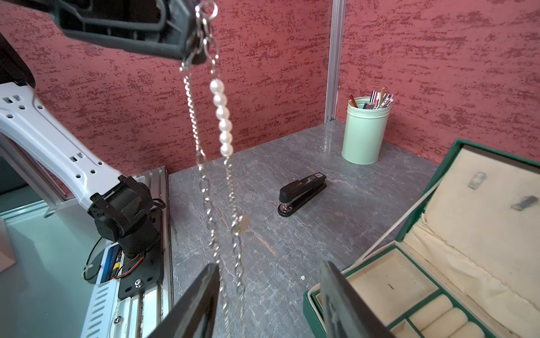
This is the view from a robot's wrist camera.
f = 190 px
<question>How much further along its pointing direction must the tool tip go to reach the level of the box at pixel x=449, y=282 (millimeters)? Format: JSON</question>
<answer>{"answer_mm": 100}</answer>
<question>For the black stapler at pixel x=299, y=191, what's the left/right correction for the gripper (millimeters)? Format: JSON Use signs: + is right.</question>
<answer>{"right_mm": 71}</answer>
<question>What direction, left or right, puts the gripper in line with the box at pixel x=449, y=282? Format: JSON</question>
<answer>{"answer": "right"}</answer>
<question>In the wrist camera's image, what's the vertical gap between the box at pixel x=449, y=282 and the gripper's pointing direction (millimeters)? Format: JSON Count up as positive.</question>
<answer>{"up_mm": -155}</answer>
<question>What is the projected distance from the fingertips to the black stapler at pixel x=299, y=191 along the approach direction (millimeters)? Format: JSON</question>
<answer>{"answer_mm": 300}</answer>
